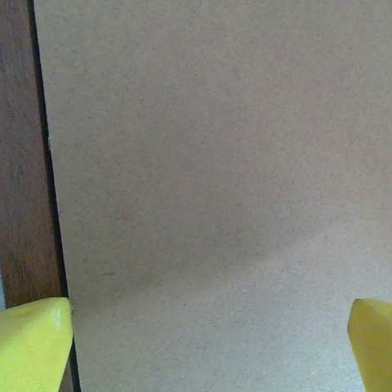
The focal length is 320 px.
[INFO] shift to point the jaws at the board located at (x=228, y=163) (millimetres): right by 6 / up by 31
[INFO] remaining gripper advance to the board located at (x=228, y=163) (millimetres): 45
